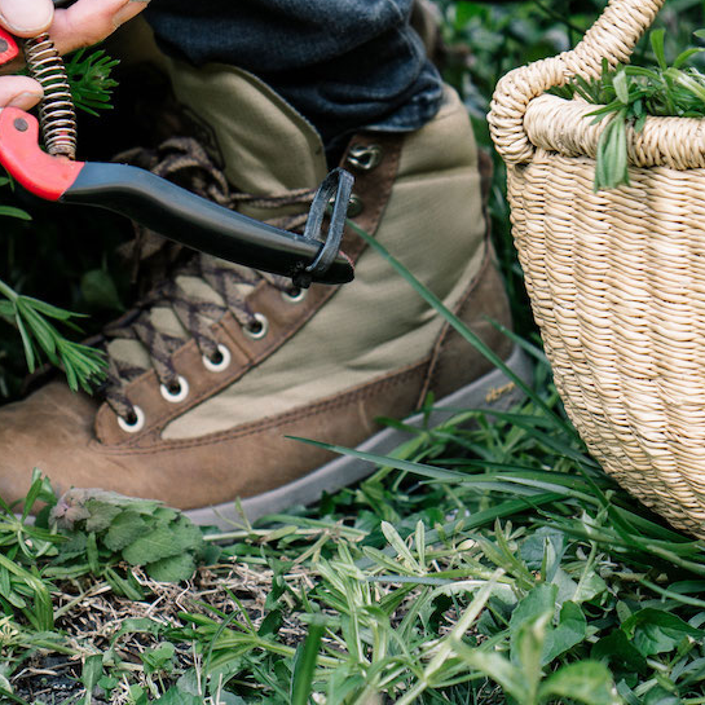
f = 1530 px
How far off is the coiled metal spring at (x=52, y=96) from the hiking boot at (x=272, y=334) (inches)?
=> ~7 in.
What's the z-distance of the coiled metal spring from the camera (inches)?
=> ~19 in.
